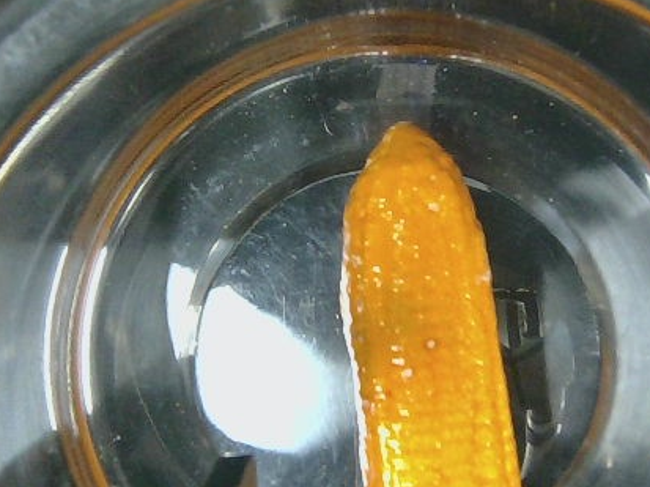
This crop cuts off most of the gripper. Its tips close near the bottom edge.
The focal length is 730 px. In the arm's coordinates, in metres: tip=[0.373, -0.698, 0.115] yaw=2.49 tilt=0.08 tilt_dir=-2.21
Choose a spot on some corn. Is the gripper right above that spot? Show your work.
Corn: at (438, 456)
Where the gripper would land: (448, 448)
Offset right in the picture ≈ -0.002 m
Offset up in the picture ≈ -0.002 m
Picture right, in the arm's axes = (cos(yaw), sin(yaw)) = (cos(2.49), sin(2.49)) = (-0.795, 0.606)
Picture up, in the arm's axes = (-sin(yaw), cos(yaw)) = (-0.606, -0.795)
Move = offset right × picture right + offset up × picture up = -0.002 × (-0.795, 0.606) + (-0.002) × (-0.606, -0.795) = (0.003, 0.000) m
New position = tip + move = (0.373, -0.698) + (0.003, 0.000) = (0.376, -0.698) m
Distance to move = √(0.003² + 0.000²) = 0.003 m
Lined up (within 0.02 m)? 0.003 < 0.02, so yes
